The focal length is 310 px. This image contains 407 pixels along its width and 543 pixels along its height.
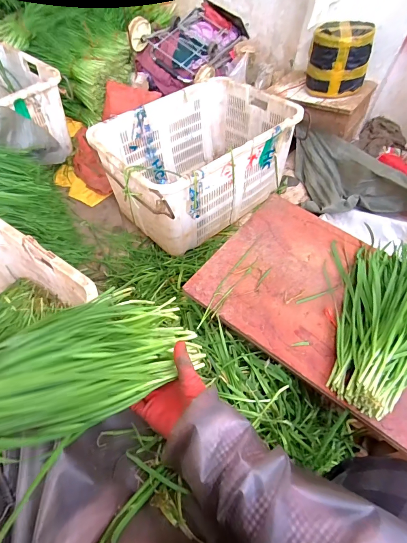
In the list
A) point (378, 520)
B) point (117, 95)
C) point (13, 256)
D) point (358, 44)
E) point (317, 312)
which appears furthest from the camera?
point (117, 95)

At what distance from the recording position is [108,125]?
111.9 centimetres

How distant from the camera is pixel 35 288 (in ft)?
3.111

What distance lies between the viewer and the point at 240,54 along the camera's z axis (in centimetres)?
164.3

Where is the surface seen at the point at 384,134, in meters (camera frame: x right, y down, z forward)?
(0.922, -0.696, 1.603)

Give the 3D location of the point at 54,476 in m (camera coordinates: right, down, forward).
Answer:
(-0.173, 0.237, 0.364)

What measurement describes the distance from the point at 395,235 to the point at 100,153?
44.00 inches

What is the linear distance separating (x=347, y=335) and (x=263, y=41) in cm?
186.0

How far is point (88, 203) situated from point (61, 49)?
84.3cm

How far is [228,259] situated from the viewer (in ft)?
2.307

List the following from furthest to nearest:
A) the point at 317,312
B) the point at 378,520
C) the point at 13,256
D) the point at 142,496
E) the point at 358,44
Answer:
1. the point at 358,44
2. the point at 13,256
3. the point at 317,312
4. the point at 142,496
5. the point at 378,520

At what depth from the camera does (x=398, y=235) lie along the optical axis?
1215 mm

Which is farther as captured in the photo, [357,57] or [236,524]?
[357,57]

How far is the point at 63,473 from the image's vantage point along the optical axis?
1.218ft

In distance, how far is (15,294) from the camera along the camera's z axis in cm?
93.2

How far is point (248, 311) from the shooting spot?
632 mm

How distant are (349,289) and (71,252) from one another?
92.3cm

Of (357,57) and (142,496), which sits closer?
(142,496)

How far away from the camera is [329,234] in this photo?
77.1 cm

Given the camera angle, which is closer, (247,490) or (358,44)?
(247,490)

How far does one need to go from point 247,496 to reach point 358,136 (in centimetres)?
180.1

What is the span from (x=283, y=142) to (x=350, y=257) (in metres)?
0.621

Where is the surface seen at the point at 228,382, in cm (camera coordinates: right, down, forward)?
(4.7, 20.3, 57.8)
